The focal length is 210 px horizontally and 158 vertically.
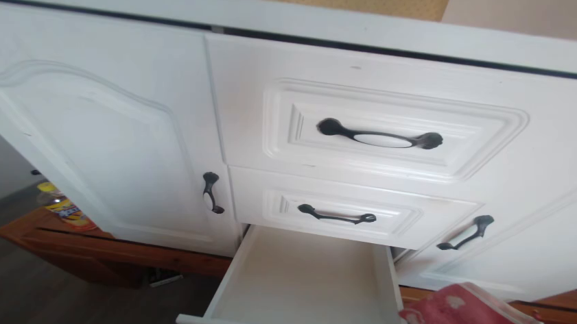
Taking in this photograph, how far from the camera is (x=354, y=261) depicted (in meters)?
0.534

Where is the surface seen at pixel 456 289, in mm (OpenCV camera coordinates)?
(309, 310, 337)

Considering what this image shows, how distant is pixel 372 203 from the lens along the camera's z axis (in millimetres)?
343

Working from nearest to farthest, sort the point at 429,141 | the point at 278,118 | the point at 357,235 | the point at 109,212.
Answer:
the point at 429,141
the point at 278,118
the point at 357,235
the point at 109,212

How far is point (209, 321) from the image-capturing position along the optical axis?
0.283 meters

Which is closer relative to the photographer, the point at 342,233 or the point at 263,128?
the point at 263,128

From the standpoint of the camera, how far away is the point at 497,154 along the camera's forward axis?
235 millimetres

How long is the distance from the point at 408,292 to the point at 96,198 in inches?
35.03

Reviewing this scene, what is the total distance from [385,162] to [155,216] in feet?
1.762

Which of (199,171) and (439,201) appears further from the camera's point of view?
(199,171)

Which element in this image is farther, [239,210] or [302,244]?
[302,244]

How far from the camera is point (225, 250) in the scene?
590 mm

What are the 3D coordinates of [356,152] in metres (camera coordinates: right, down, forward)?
(0.085, -0.016, 0.264)

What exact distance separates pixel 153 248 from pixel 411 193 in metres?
0.796

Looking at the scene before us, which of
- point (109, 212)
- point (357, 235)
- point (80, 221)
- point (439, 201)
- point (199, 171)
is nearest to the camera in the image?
point (439, 201)

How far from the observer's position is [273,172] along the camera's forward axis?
328mm

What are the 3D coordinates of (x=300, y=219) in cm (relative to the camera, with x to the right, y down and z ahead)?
(2.4, 15.2, 40.5)

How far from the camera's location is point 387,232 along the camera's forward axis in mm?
388

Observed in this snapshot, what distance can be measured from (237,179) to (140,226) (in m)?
0.434

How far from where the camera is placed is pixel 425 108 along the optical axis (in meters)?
0.224

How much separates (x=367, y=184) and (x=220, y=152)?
22.8cm

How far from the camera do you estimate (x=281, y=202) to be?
386 millimetres

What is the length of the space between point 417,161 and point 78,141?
1.716 ft
